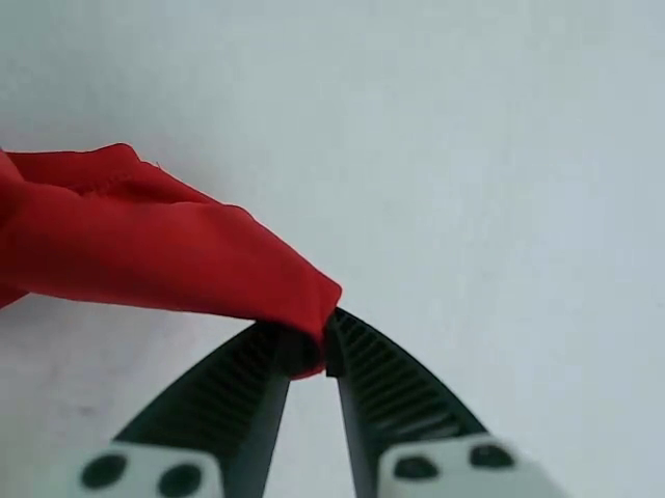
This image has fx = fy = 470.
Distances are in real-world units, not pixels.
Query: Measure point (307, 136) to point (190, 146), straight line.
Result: 0.052 m
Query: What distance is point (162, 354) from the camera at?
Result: 0.200 m
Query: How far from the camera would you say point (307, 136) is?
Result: 0.219 m
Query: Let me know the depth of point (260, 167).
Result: 0.213 m
